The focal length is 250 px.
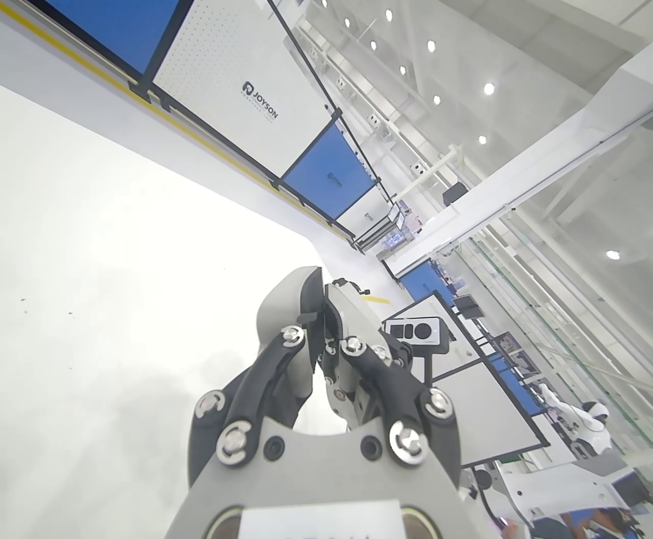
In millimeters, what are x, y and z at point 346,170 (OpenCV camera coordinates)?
(280, -1426, 2838)

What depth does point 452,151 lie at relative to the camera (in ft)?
13.500

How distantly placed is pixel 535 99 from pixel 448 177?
1513 millimetres

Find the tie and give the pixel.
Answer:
(362, 292)

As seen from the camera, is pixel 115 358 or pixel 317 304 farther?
pixel 115 358

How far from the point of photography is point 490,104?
11.357 ft

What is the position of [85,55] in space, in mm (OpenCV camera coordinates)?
(-1534, -1476, 1393)

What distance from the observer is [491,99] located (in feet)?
11.174

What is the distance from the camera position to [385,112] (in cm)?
479.8

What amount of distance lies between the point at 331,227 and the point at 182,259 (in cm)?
338.3

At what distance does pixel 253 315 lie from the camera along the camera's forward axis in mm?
376

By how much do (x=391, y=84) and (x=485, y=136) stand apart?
2.289m

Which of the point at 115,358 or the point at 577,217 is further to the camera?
the point at 577,217

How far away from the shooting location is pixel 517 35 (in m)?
2.724

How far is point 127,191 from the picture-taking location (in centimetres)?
32.2

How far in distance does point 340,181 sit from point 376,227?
1224 mm

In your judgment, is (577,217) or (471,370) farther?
(577,217)

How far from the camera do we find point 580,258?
355.5 cm
